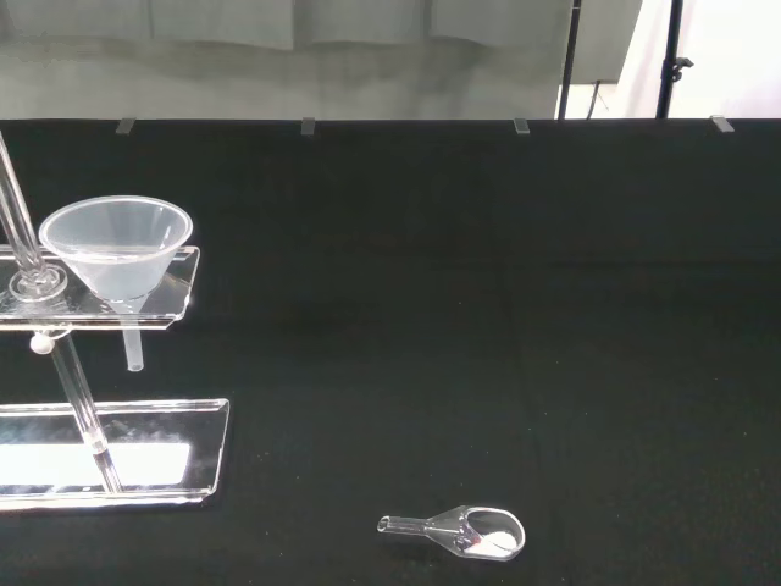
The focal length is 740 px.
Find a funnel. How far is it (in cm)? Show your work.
Pixel: (118, 248)
Opposite edges: (78, 203), (164, 273)
Size in the image = √((164 − 78)² + (273 − 203)²) = 111 px
True size ≈ 7.5 cm
Distance from the camera = focal length × true size ÷ size in the image = 740 × 7.5 ÷ 111 = 50.0 cm
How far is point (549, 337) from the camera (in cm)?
71.9
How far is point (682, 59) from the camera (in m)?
1.300
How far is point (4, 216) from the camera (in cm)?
44.9
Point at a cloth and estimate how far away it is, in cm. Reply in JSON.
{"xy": [513, 342], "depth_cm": 71.3}
